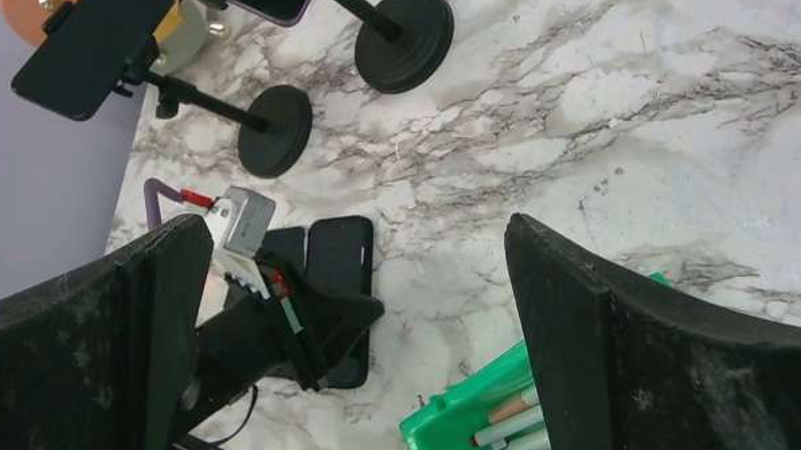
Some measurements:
(1) In the camera image, which side of the hand is the black metal stand located at [405, 35] on: right or left?
Solution: Right
(2) Is it true that advancing the gripper 0.6m would make its fingertips undershoot the black metal stand located at [405, 35]? Write 1 for yes and 0 for no.
Solution: 0
